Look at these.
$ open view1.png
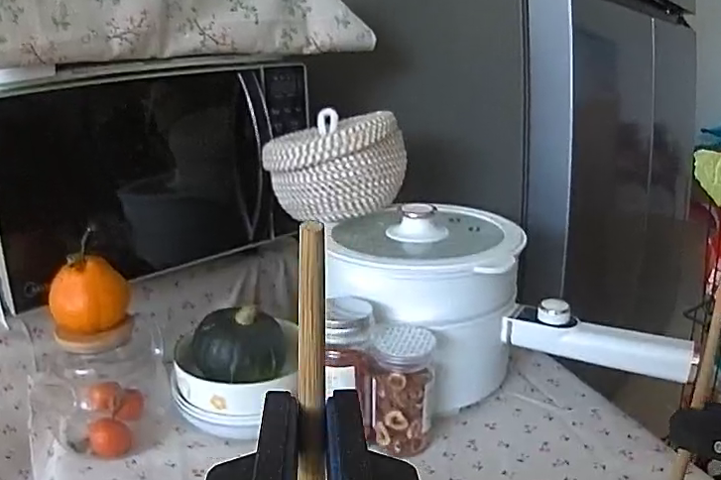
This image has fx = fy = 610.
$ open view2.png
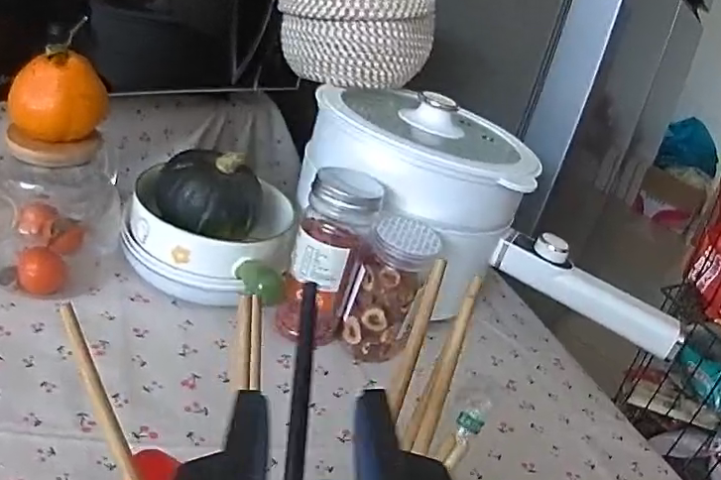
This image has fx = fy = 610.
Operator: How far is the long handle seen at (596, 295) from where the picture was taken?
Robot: About 54.6 centimetres
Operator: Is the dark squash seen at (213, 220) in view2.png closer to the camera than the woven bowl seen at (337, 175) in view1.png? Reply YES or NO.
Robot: YES
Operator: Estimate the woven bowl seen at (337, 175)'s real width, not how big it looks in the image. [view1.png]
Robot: About 16.4 centimetres
